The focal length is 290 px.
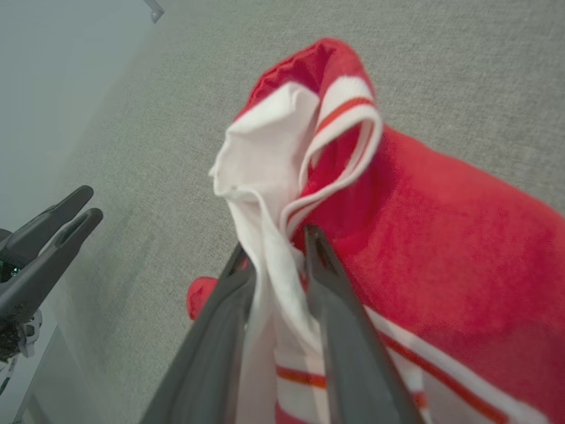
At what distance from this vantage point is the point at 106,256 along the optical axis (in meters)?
0.237

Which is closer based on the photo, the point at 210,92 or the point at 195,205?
the point at 195,205

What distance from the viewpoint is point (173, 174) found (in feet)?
0.748

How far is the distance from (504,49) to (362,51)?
7.7cm

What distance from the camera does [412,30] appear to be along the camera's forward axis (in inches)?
7.04

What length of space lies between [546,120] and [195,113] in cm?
22.8

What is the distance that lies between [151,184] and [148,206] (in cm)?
2.1

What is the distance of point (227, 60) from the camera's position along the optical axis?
0.256 m

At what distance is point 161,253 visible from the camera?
204mm

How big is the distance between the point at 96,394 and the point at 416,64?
1.001 feet

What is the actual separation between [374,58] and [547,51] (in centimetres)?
8.5

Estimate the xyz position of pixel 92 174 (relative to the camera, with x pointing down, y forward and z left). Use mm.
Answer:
(-40, 298, 204)

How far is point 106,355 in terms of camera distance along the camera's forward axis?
20.4 cm

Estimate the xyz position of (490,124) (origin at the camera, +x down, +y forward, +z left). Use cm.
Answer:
(-4.1, 13.6, -9.6)

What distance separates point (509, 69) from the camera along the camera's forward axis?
0.142m

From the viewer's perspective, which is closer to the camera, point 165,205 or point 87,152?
point 165,205

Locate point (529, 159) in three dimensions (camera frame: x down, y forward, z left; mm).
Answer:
(-22, 123, -104)

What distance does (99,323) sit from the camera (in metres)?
0.218

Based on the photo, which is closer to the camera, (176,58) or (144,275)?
(144,275)

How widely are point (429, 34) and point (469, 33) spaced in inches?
0.84

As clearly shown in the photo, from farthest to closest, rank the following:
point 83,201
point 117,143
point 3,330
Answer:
point 117,143
point 83,201
point 3,330

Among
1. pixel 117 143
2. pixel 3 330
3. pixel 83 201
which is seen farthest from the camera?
pixel 117 143

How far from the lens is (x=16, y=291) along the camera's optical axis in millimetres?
164
